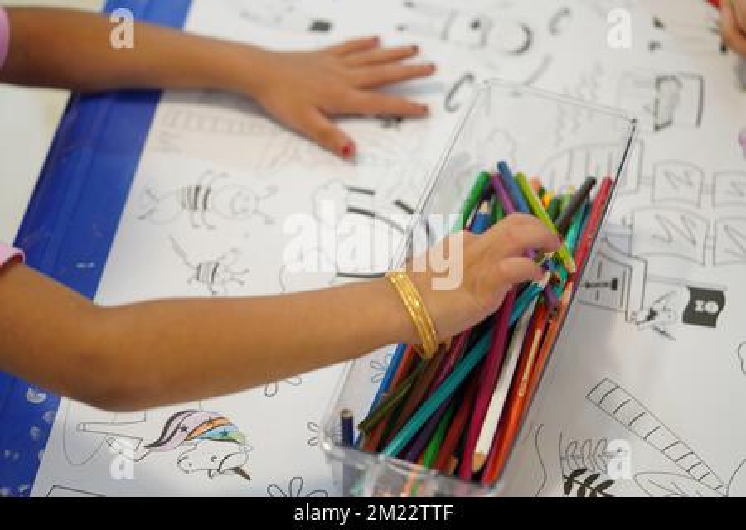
> For a 23 centimeters opening, is the clear plastic box narrow enough?
Options: Yes | No
Yes
> For a 2 centimeters opening, is the pink pencil at (486, 386) narrow enough?
Options: Yes | No
Yes
> Say which is more distant from the camera: the orange pencil at (516, 398) or the clear plastic box.
Options: the clear plastic box | the orange pencil
the clear plastic box
